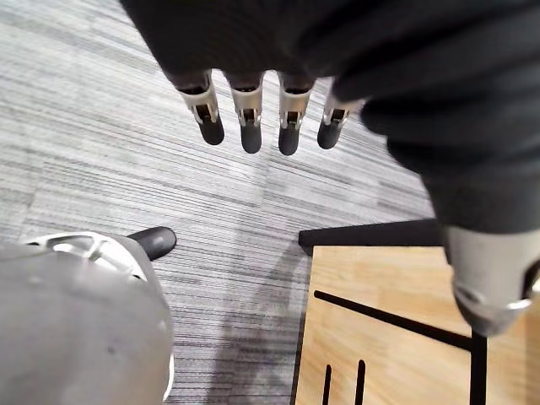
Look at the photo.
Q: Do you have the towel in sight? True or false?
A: false
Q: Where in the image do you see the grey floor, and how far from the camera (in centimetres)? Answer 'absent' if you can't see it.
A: (126, 153), 63.8 cm
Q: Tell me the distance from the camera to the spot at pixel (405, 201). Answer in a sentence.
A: From the viewpoint of this photo, the spot at pixel (405, 201) is 104.9 cm away.
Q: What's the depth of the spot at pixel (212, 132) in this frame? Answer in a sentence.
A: Along the camera's viewing axis, the spot at pixel (212, 132) is 16.8 cm out.
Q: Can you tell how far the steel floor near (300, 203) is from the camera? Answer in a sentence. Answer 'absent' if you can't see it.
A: absent
